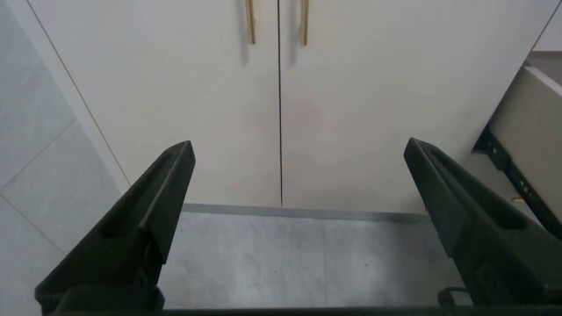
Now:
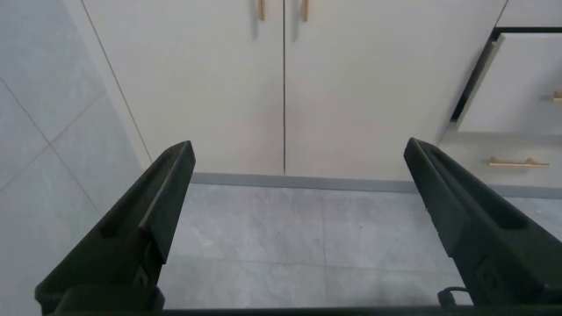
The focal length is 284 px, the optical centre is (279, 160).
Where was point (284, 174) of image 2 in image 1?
[281, 205]
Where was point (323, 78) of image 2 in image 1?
[325, 107]
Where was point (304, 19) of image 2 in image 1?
[303, 43]
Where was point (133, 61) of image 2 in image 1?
[105, 88]
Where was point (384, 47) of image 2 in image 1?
[397, 74]
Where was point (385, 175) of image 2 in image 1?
[394, 207]
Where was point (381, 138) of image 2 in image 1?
[391, 170]
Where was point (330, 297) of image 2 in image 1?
out of view
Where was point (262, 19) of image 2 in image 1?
[252, 42]
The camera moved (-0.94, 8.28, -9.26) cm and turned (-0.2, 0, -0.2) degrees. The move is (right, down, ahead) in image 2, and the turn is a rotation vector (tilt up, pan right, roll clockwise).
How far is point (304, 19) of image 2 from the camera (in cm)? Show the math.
Same point in image 1: (303, 43)
Lens distortion: small
With the camera's turn undone = (303, 43) rotated by (0.2, 0, 0.2) degrees = (303, 42)
Disparity in y = 42 - 19 = 23 px
Pixels from centre = 42 - 160 = -118 px
Depth = (focal length * move down - pixels from centre * move ahead) / disparity = (284 * 8.28 - (-118) * (-9.26)) / 23 = (2351.52 - 1092.68) / 23 = 1258.84 / 23 = 54.7 cm
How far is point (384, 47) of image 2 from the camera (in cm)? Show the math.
Same point in image 1: (397, 74)
Lens distortion: small
With the camera's turn undone = (397, 74) rotated by (0.2, 0, 0.2) degrees = (397, 73)
Disparity in y = 73 - 47 = 26 px
Pixels from centre = 73 - 160 = -87 px
Depth = (focal length * move down - pixels from centre * move ahead) / disparity = (284 * 8.28 - (-87) * (-9.26)) / 26 = (2351.52 - 805.62) / 26 = 1545.9 / 26 = 59.5 cm
